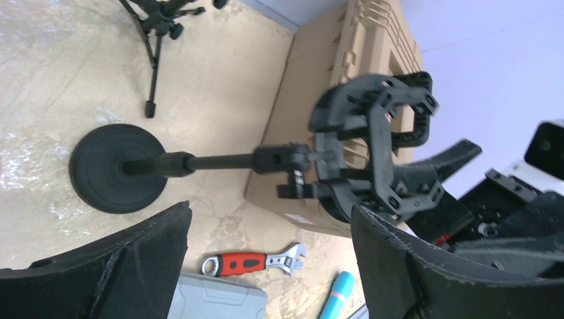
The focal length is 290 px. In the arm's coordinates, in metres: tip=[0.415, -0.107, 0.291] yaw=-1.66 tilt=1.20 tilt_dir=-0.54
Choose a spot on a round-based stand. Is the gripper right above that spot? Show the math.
Round-based stand: at (118, 193)
Going straight down, the gripper lands at: (98, 206)
Error right in the picture ≈ 0.020 m
Error up in the picture ≈ 0.015 m
Picture right, in the arm's axes = (cos(yaw), sin(yaw)) = (cos(-1.66), sin(-1.66)) = (-0.089, -0.996)
Picture up, in the arm's axes = (-sin(yaw), cos(yaw)) = (0.996, -0.089)
Move = error right * picture right + error up * picture up = 0.020 * (-0.089, -0.996) + 0.015 * (0.996, -0.089) = (0.013, -0.021) m
New position = tip + move = (0.415, -0.107) + (0.013, -0.021) = (0.428, -0.128) m
Distance to move = sqrt(0.013^2 + (-0.021)^2) = 0.025 m
Lined up (within 0.02 m)? 0.025 >= 0.02, so no
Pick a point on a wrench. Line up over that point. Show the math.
Wrench: at (233, 264)
Going straight down, the gripper lands at: (98, 206)
Error right in the picture ≈ 0.199 m
Error up in the picture ≈ -0.091 m
Picture right, in the arm's axes = (cos(yaw), sin(yaw)) = (cos(-1.66), sin(-1.66)) = (-0.089, -0.996)
Picture up, in the arm's axes = (-sin(yaw), cos(yaw)) = (0.996, -0.089)
Move = error right * picture right + error up * picture up = 0.199 * (-0.089, -0.996) + (-0.091) * (0.996, -0.089) = (-0.108, -0.190) m
New position = tip + move = (0.415, -0.107) + (-0.108, -0.190) = (0.307, -0.297) m
Distance to move = sqrt((-0.108)^2 + (-0.190)^2) = 0.219 m
Lined up to begin with (within 0.02 m)? 0.219 >= 0.02, so no
